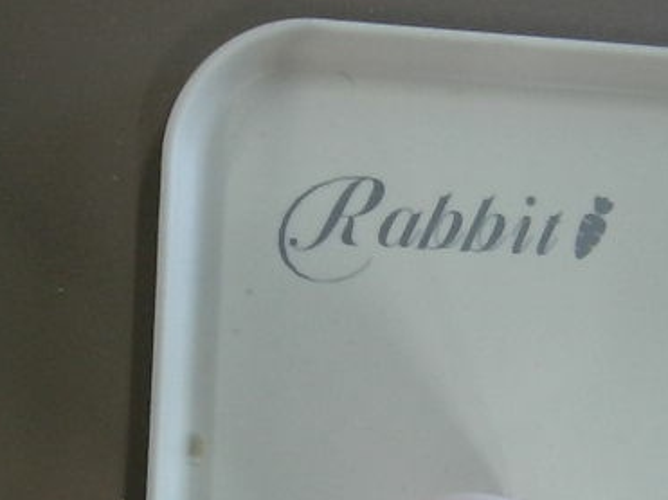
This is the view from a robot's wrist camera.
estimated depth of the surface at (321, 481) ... 0.215 m
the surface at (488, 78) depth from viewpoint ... 0.219 m
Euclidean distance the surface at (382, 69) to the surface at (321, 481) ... 0.107 m
